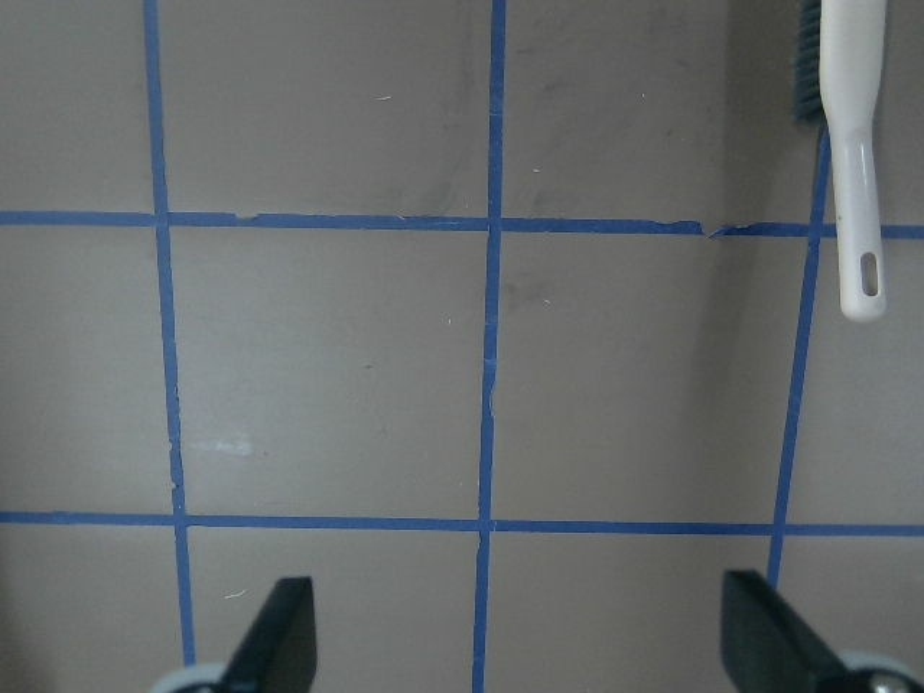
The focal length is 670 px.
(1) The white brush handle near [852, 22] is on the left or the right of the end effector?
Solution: right
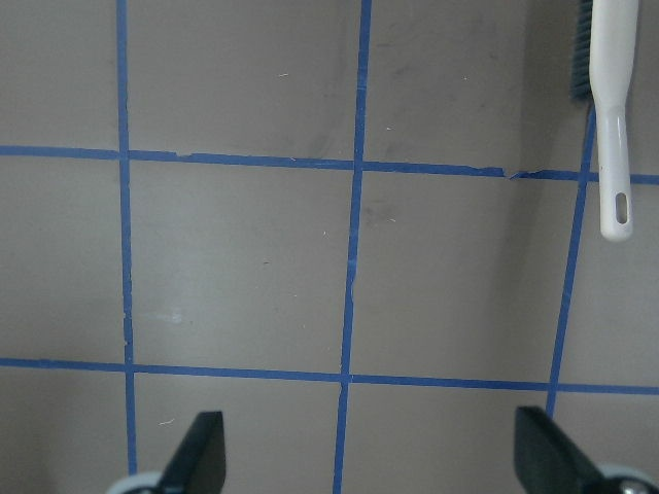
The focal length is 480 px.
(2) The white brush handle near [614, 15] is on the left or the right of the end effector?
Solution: right
